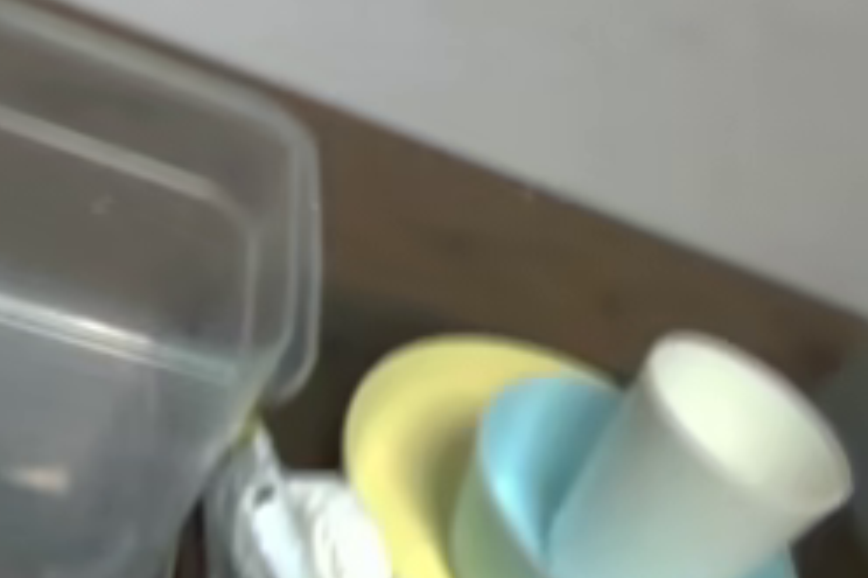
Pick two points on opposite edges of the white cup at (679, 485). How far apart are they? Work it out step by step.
True size: about 6.5 cm
Endpoints: (604, 439), (783, 549)
Size in pixels = sqrt((783 - 604)^2 + (549 - 439)^2) = 210 px
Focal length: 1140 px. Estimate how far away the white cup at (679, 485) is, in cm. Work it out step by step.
Depth = focal length * true size / size in pixels = 1140 * 6.5 / 210 = 35.3 cm
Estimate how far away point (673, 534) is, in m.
0.35
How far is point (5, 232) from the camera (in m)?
0.36
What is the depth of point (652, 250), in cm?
66.9
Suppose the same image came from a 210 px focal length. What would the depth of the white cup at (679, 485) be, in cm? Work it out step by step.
Depth = focal length * true size / size in pixels = 210 * 6.5 / 210 = 6.5 cm
